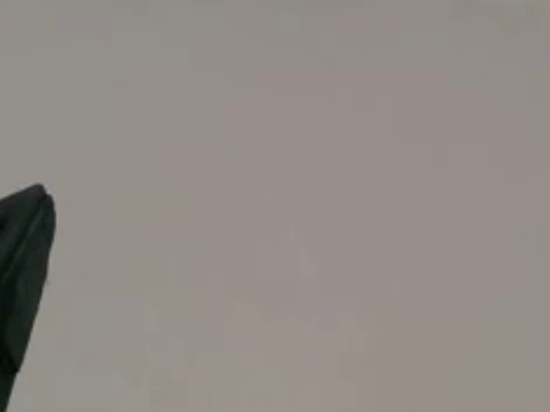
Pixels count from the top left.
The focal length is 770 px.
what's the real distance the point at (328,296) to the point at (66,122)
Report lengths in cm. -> 23.8
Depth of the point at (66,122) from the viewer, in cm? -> 53.9
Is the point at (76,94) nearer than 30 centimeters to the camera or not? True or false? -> false
